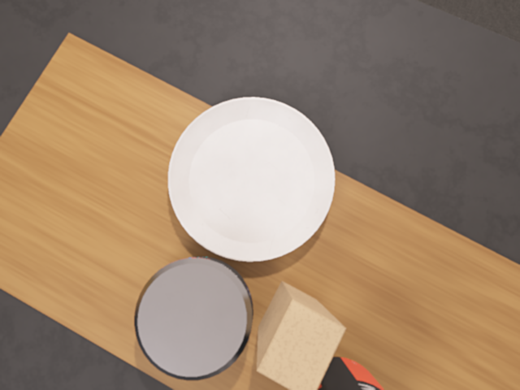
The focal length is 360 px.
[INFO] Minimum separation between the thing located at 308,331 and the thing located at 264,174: 2.0cm
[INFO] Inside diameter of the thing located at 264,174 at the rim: 13.0cm
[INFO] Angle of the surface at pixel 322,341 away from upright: 90°
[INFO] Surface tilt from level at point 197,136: 42°
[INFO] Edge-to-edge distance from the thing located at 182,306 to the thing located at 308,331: 0.5cm
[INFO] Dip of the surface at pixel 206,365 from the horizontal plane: 0°
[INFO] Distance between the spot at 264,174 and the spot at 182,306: 12.1cm
